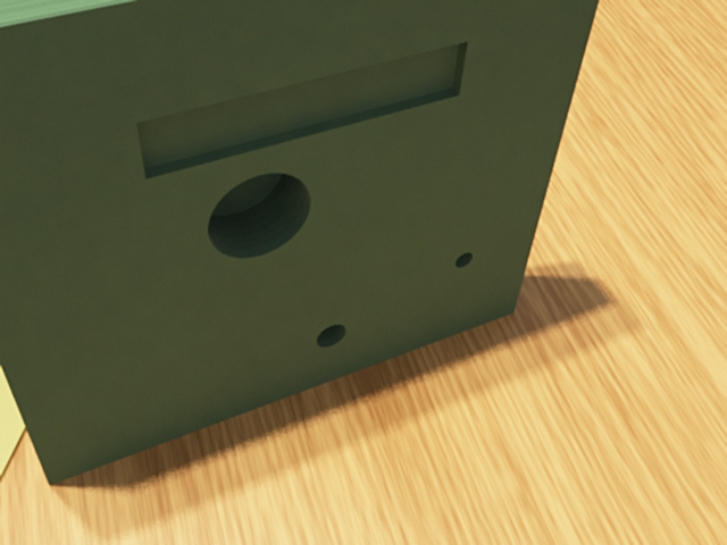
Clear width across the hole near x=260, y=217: 2.8 centimeters
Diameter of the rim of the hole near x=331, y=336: 1.0 centimeters
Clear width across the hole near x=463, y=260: 0.6 centimeters
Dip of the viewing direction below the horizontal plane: 47 degrees
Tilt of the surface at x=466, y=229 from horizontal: 90 degrees
